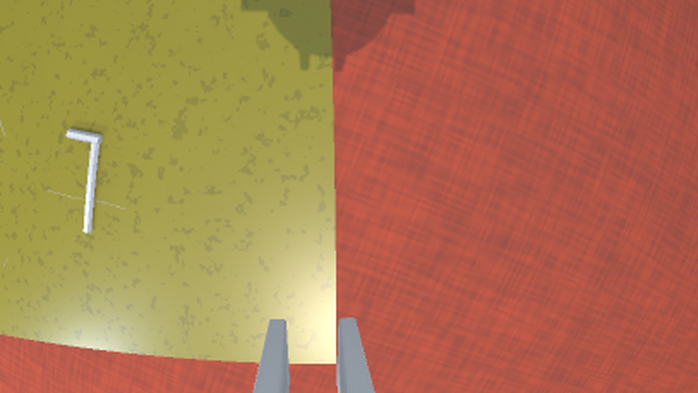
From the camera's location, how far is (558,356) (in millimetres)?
308

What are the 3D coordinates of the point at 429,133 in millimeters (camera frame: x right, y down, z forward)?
(50, -39, 275)

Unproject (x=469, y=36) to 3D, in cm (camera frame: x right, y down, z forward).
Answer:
(7.5, -9.8, 26.4)

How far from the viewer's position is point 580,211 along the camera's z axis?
287 millimetres

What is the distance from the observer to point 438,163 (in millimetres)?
279

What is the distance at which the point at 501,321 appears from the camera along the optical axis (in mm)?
301

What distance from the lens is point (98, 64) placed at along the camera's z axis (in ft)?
0.858

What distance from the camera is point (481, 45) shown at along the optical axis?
0.870 ft

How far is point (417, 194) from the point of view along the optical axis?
28.2 cm

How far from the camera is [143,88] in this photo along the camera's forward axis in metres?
0.266

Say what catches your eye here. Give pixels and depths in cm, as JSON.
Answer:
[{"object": "hex key", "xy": [91, 172], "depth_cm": 27.0}]
